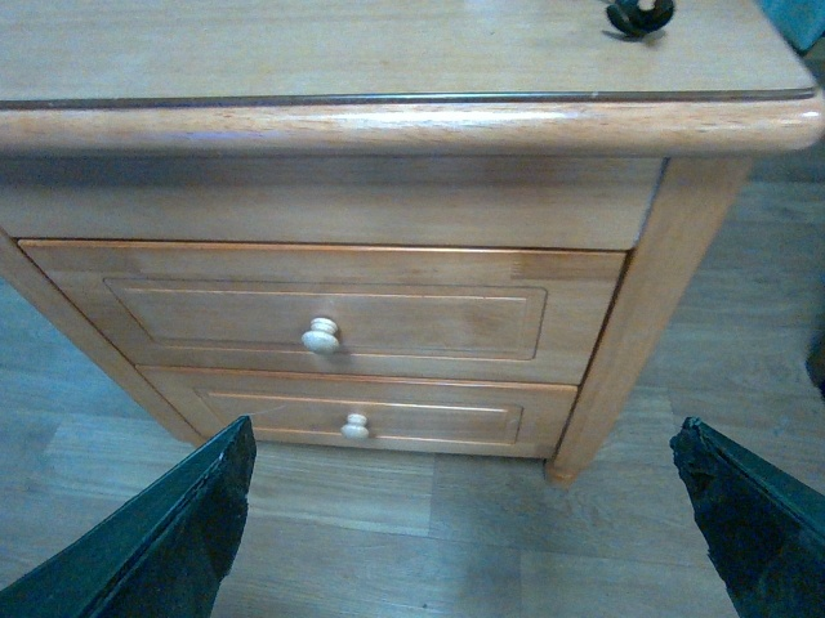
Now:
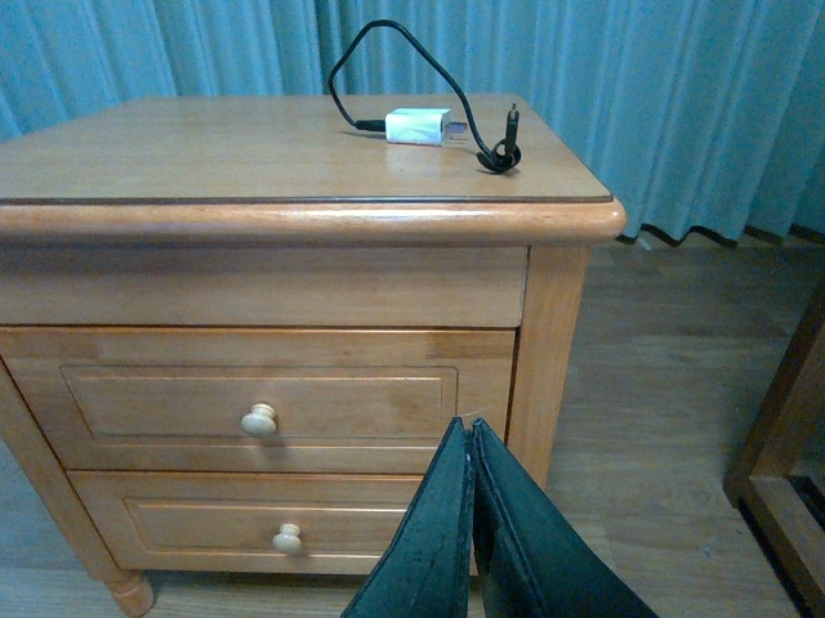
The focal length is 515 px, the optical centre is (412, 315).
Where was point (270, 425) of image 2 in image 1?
[331, 342]
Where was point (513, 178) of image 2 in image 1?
[656, 47]
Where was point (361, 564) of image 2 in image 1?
[426, 445]
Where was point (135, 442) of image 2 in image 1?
[195, 345]
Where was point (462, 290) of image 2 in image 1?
[566, 208]
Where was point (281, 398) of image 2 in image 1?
[343, 312]
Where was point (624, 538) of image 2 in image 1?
[690, 412]
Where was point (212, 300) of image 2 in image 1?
[255, 217]
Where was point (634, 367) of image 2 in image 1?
[726, 222]
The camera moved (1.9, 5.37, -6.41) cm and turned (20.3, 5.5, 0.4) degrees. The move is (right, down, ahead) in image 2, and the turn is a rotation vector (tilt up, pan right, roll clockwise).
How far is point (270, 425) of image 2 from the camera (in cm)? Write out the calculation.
In image 1: (331, 342)
Lens distortion: small
With the camera's turn undone = (331, 342) rotated by (-20.3, -5.5, -0.4) degrees = (270, 541)
Disparity in y = 541 − 425 = 116 px
Pixels from centre = 541 − 315 = 226 px
Depth = (focal length × move down − pixels from centre × move ahead) ÷ disparity = (515 × 5.37 − 226 × (-6.41)) ÷ 116 = (2765.55 − (-1448.66)) ÷ 116 = 4214.21 ÷ 116 = 36.3 cm
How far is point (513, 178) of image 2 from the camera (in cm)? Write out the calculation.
In image 1: (656, 47)
Lens distortion: small
With the camera's turn undone = (656, 47) rotated by (-20.3, -5.5, -0.4) degrees = (575, 254)
Disparity in y = 254 − 178 = 76 px
Pixels from centre = 254 − 315 = -61 px
Depth = (focal length × move down − pixels from centre × move ahead) ÷ disparity = (515 × 5.37 − (-61) × (-6.41)) ÷ 76 = (2765.55 − 391.01) ÷ 76 = 2374.54 ÷ 76 = 31.2 cm
